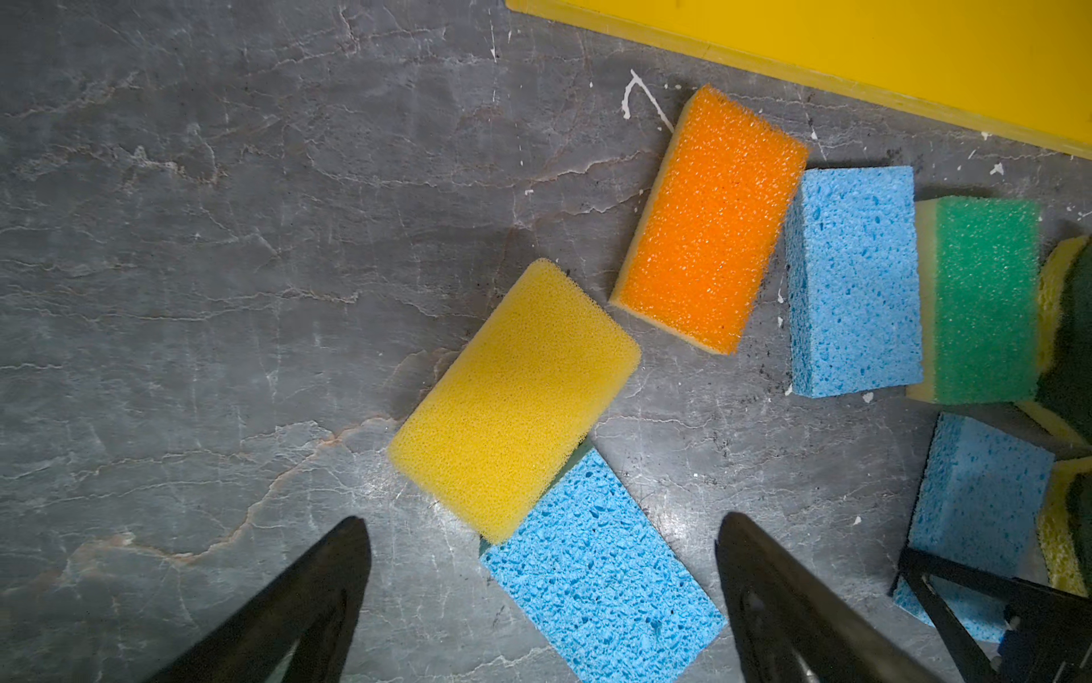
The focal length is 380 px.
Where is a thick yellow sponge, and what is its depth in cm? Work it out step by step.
Position in the image: (487, 439)
Opposite edges: (440, 500), (596, 304)
Apparent span = √((596 − 440)² + (500 − 304)²) = 251 px
Actual span ≈ 11.1 cm
Distance from the camera = focal length × actual span / apparent span = 380 × 11.1 / 251 = 16.8 cm
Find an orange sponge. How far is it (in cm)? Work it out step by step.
Position in the image: (733, 164)
Opposite edges: (670, 331), (754, 113)
Apparent span = √((754 − 670)² + (331 − 113)²) = 234 px
Actual span ≈ 11.6 cm
Distance from the camera = focal length × actual span / apparent span = 380 × 11.6 / 234 = 18.8 cm
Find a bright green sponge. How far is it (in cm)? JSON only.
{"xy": [976, 235], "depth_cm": 22.4}
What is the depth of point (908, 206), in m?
0.22
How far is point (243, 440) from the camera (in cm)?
18.4
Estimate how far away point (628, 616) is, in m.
0.20
